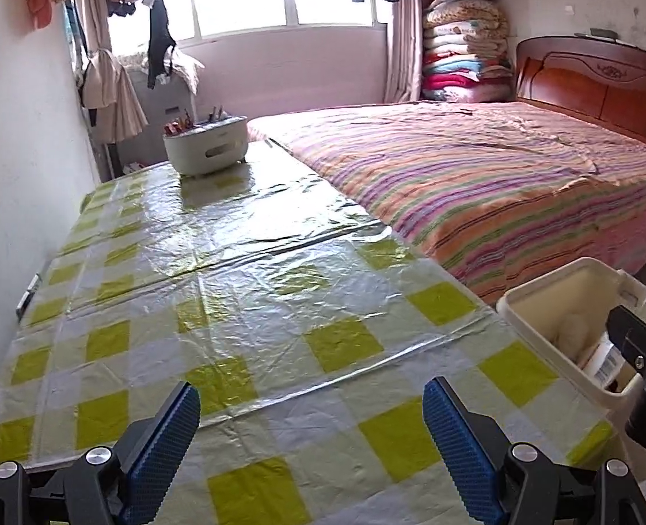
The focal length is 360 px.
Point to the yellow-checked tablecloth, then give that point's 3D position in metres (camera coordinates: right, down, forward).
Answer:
(219, 301), at (-0.114, 0.042, 0.378)

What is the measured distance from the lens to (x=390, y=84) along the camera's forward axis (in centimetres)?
284.7

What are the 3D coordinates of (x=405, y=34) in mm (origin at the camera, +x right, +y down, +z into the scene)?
(717, -1989, 2549)

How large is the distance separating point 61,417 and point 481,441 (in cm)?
33.8

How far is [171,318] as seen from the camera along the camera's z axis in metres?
0.357

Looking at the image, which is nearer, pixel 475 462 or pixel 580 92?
pixel 475 462

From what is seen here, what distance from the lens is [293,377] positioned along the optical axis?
277 mm

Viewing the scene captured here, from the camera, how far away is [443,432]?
94 millimetres

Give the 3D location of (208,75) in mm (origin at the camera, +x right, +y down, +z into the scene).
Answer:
(-869, -1476, 2380)

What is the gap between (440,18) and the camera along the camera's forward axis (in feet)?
7.508

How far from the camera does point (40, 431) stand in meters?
0.219

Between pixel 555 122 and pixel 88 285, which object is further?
pixel 555 122

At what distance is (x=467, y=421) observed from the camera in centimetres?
8.6

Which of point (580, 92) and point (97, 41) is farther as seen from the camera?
point (580, 92)

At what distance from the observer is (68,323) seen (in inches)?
14.13

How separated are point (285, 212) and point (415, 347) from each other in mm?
350

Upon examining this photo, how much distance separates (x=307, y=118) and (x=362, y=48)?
1877 millimetres

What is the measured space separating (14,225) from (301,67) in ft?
8.457
